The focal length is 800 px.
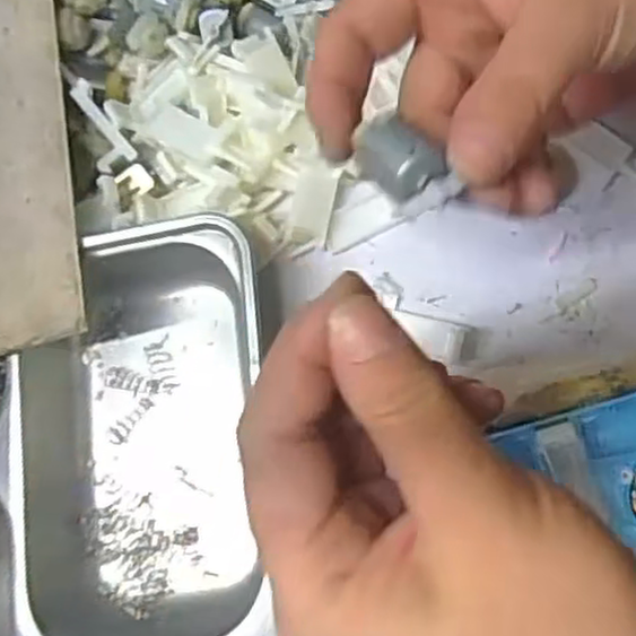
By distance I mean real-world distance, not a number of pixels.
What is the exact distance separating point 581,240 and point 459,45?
0.143m

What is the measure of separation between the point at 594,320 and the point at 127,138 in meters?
0.231

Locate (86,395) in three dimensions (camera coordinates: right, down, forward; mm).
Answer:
(-101, 33, 394)

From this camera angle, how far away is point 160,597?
366 millimetres

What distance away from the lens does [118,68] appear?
16.02 inches

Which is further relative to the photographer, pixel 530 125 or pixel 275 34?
pixel 275 34

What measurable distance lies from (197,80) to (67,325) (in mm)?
122

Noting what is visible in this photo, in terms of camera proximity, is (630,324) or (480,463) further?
(630,324)

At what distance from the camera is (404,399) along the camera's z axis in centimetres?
18.2

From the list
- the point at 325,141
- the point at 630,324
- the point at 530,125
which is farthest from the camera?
the point at 630,324

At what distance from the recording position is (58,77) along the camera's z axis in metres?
0.377

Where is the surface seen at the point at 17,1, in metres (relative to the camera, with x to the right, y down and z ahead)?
(-0.141, -0.152, 0.396)

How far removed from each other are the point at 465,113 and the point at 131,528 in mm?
254

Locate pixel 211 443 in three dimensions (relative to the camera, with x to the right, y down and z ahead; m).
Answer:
(-0.044, 0.054, 0.378)

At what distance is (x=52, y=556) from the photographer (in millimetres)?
374

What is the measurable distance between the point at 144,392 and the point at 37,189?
0.101 metres

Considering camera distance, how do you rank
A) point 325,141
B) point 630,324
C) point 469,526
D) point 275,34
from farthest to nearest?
1. point 275,34
2. point 630,324
3. point 325,141
4. point 469,526

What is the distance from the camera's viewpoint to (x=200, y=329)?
1.259ft

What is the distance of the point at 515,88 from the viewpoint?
0.198 m

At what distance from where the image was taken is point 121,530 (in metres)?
0.380

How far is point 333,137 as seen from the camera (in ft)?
0.734

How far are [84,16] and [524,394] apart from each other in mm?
276

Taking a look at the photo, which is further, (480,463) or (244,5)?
(244,5)
